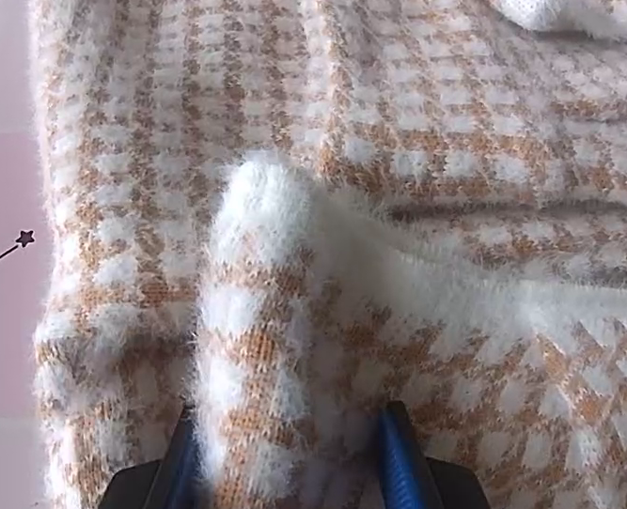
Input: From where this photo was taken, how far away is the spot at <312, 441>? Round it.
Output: The spot at <312, 441> sits about 10 cm away.
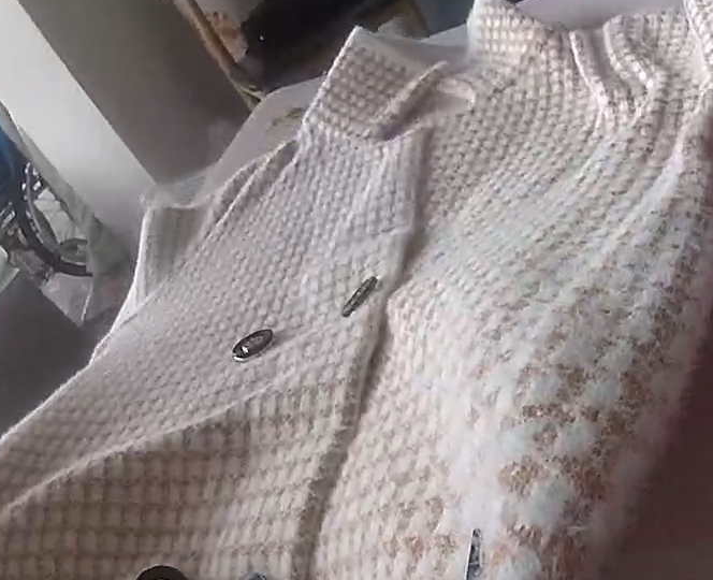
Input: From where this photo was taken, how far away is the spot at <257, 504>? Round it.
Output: The spot at <257, 504> sits about 27 cm away.
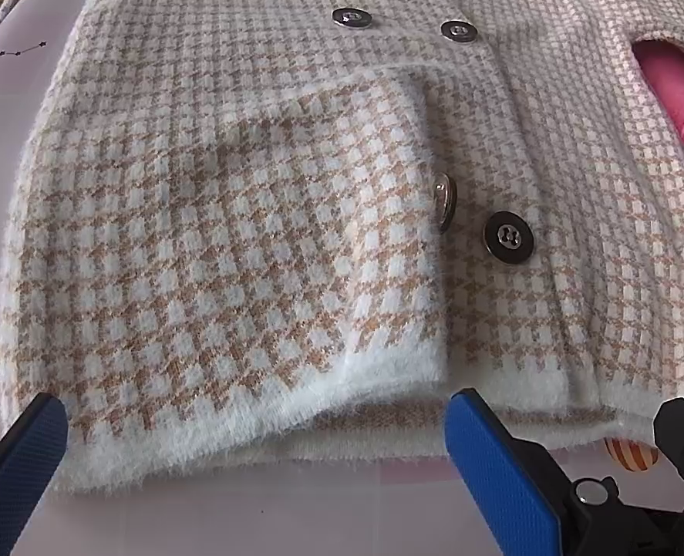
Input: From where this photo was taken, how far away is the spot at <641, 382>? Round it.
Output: The spot at <641, 382> sits about 22 cm away.
